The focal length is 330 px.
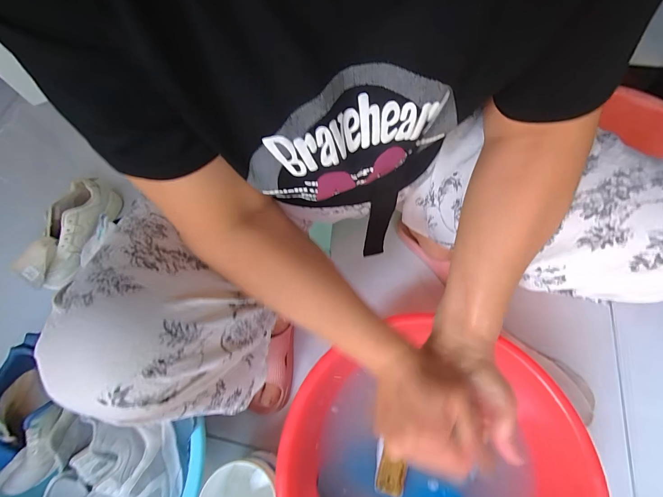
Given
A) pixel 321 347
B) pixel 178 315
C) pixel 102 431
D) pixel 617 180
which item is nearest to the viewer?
pixel 178 315

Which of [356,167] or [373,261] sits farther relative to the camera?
[373,261]

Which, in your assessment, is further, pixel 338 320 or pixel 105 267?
pixel 338 320

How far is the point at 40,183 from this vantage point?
953 millimetres

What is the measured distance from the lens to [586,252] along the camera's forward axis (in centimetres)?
29.2

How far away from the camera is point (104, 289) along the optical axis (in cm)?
23.1

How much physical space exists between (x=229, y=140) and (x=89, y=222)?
681 mm

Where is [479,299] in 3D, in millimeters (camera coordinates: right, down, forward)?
(141, 49, 310)

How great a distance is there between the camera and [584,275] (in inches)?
12.04

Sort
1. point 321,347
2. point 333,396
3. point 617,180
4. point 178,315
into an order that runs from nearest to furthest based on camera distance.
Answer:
1. point 178,315
2. point 617,180
3. point 333,396
4. point 321,347

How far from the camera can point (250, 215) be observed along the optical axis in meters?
0.269

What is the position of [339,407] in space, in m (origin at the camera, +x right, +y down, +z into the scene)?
(0.014, 0.266, 0.548)

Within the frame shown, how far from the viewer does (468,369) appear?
306mm

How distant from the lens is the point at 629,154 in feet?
0.965

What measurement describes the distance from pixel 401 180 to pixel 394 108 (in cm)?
16.3

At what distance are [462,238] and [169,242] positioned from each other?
271mm

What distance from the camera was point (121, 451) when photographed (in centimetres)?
39.7

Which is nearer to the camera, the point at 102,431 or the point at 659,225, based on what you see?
the point at 659,225

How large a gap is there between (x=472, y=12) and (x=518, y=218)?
0.172 metres

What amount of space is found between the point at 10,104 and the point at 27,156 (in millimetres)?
211

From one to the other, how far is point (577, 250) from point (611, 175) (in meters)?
0.071

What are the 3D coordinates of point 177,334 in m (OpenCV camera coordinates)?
(-0.112, 0.063, 0.239)

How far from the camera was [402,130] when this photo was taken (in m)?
0.228
